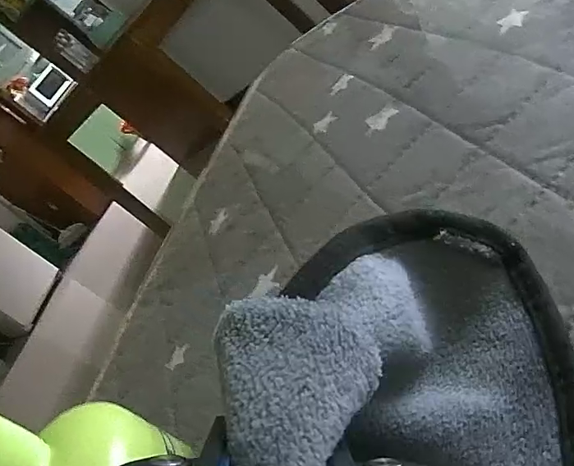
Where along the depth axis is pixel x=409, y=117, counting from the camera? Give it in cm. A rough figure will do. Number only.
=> 36
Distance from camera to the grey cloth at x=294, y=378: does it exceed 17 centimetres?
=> Nope.
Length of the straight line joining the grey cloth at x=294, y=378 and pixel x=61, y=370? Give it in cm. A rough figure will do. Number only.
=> 345
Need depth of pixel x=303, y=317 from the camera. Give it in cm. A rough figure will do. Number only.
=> 13
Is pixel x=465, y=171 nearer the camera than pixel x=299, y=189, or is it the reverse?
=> pixel x=465, y=171
